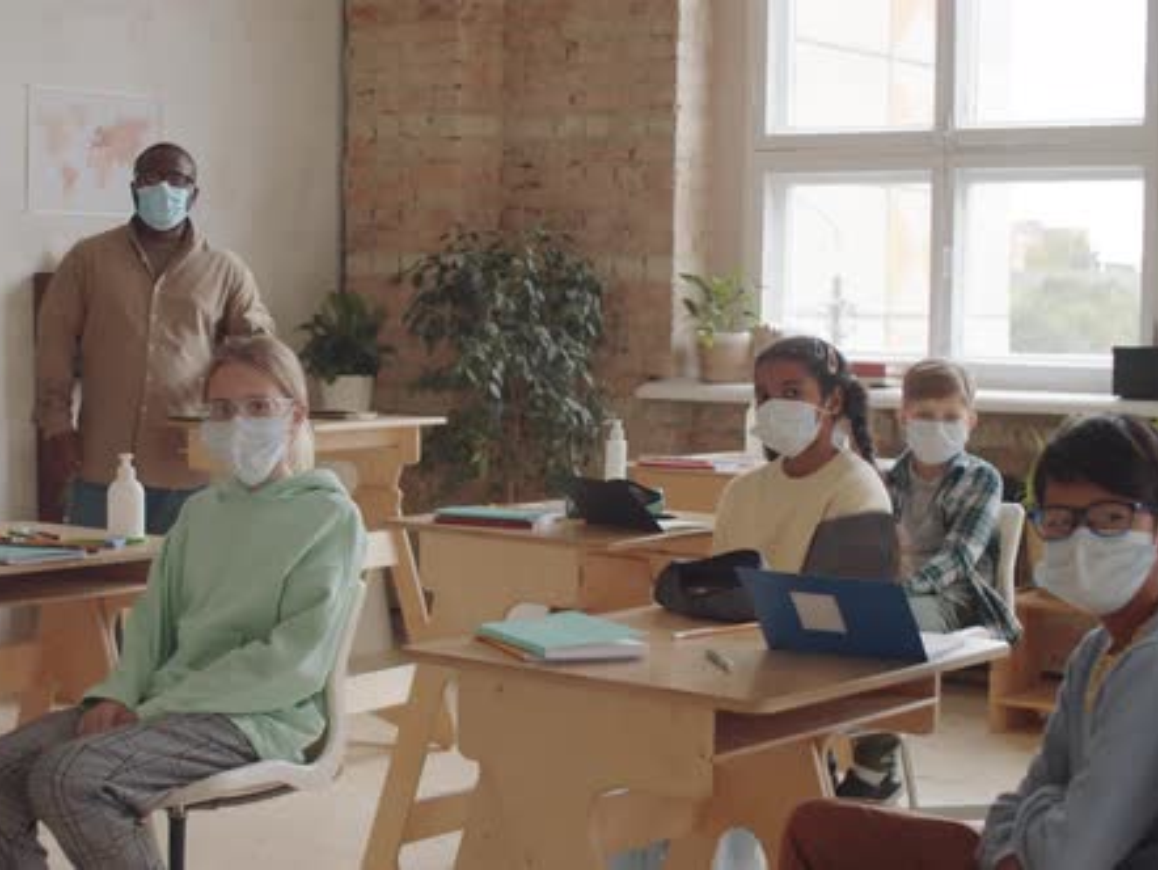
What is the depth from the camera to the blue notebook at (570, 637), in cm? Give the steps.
Edge pixels: (477, 636), (643, 636)
Physical span across the view ≈ 24.1 cm
Span in the image = 643 - 477 = 166 px
Focal length ≈ 2110 px
Distance from the camera = focal length × physical span / span in the image = 2110 × 24.1 / 166 = 306.3 cm
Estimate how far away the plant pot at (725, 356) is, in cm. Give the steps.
Edge pixels: (697, 356), (753, 356)
Physical span across the view ≈ 18.9 cm
Span in the image = 753 - 697 = 56 px
Distance from the camera = focal length × physical span / span in the image = 2110 × 18.9 / 56 = 712.1 cm
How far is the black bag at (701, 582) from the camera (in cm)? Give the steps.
Edge pixels: (653, 591), (748, 592)
Physical span across the view ≈ 15.6 cm
Span in the image = √((748 - 653)² + (592 - 591)²) = 95 px
Distance from the camera = focal length × physical span / span in the image = 2110 × 15.6 / 95 = 346.5 cm
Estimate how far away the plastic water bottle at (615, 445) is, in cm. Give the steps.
Edge pixels: (615, 417), (615, 479)
Physical span across the view ≈ 15.0 cm
Span in the image = 479 - 417 = 62 px
Distance from the camera = focal length × physical span / span in the image = 2110 × 15.0 / 62 = 510.5 cm
